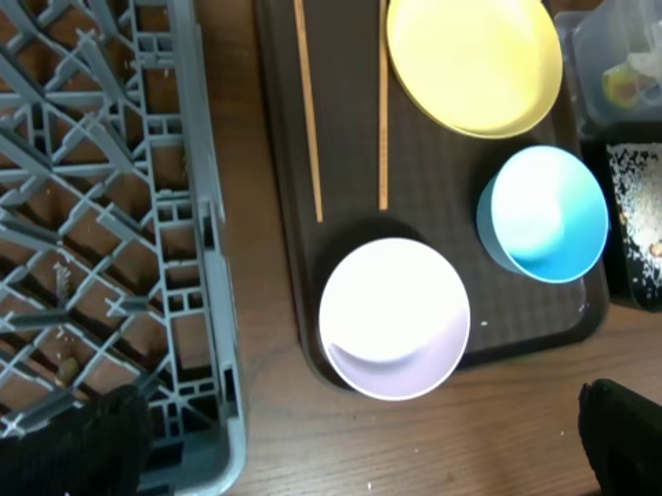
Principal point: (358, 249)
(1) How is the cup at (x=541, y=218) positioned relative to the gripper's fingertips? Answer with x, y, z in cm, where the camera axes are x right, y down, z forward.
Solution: (17.6, -6.3, 33.5)
